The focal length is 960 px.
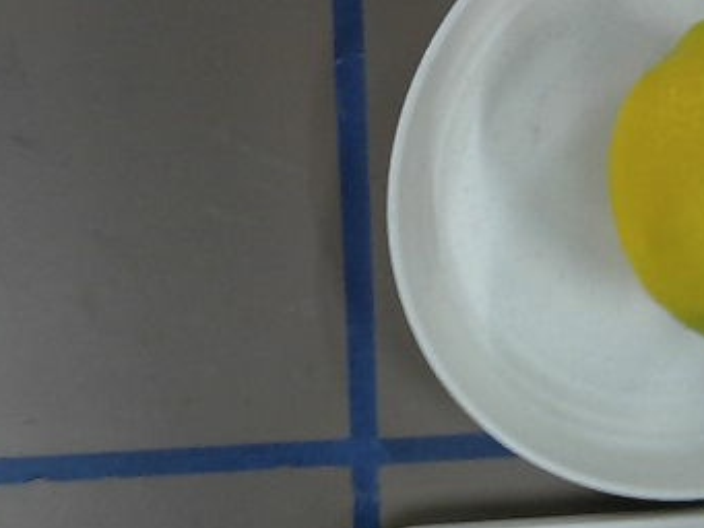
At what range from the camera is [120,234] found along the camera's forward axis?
0.323 metres

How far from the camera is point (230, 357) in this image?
1.094ft

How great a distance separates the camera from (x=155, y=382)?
333mm

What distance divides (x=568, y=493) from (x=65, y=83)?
22.8 cm

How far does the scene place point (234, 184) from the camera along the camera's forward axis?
1.058 ft

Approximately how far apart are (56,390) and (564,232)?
0.184m

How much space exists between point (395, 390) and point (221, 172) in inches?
3.85

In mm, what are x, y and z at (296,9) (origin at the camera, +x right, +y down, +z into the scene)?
(-18, -82, 313)

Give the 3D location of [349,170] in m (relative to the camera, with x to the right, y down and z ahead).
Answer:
(-0.001, -0.031, 0.324)

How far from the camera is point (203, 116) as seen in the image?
31.8 cm

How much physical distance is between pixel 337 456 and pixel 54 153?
0.472 feet

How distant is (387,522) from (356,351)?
6.6cm

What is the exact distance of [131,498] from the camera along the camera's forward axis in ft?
1.117

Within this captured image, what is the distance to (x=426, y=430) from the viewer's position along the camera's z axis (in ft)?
1.125

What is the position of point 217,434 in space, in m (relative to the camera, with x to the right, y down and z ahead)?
(-0.048, 0.061, 0.338)

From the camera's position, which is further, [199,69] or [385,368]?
[385,368]

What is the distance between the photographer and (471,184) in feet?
1.058

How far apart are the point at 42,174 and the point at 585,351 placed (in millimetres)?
195

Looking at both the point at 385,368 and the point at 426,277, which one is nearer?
the point at 426,277

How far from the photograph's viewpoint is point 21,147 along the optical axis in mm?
316
